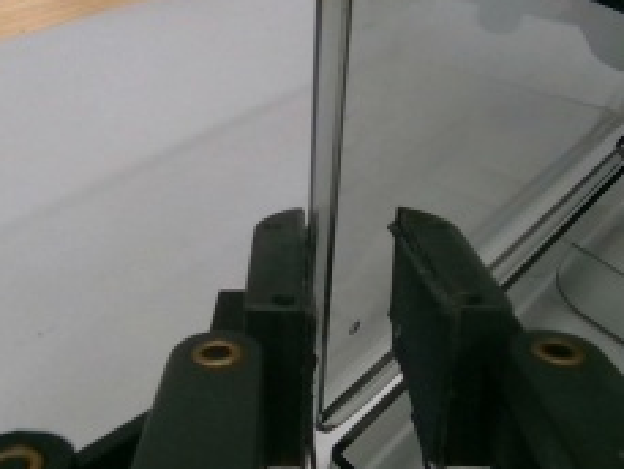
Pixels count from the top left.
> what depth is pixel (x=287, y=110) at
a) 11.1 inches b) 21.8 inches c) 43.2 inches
a)
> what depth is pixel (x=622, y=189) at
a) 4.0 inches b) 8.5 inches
b)
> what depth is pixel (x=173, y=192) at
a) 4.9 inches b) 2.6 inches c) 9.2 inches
c)
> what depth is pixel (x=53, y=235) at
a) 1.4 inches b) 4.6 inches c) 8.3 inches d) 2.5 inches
c)
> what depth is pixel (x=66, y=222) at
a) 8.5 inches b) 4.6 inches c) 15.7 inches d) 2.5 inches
a)
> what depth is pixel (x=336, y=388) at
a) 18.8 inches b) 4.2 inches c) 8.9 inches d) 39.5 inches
b)
